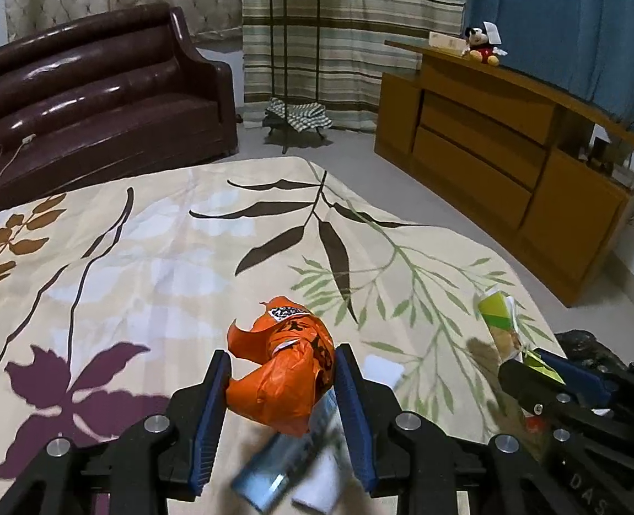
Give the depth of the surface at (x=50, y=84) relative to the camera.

129 cm.

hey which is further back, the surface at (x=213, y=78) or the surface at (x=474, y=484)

The surface at (x=213, y=78).

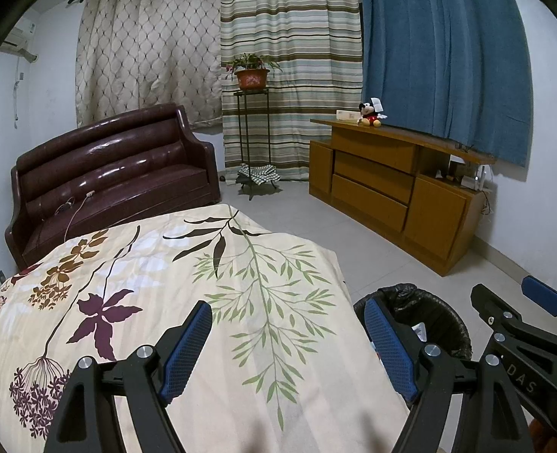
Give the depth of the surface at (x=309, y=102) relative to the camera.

200 cm.

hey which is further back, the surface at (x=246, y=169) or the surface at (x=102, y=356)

The surface at (x=246, y=169).

